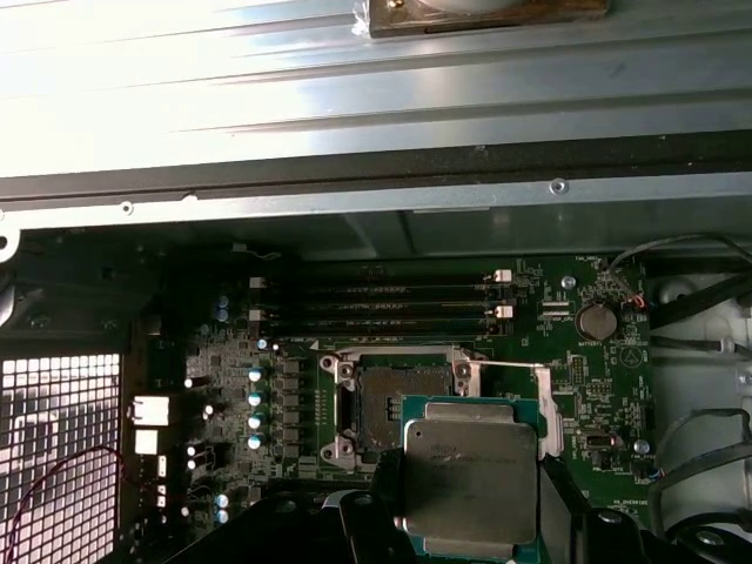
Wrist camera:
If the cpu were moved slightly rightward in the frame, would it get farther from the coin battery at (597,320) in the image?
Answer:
no
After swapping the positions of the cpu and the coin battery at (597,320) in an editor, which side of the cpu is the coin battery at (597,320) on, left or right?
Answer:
left
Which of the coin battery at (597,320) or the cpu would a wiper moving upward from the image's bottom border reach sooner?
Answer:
the cpu
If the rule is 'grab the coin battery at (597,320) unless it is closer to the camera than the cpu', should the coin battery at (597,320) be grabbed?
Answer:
yes
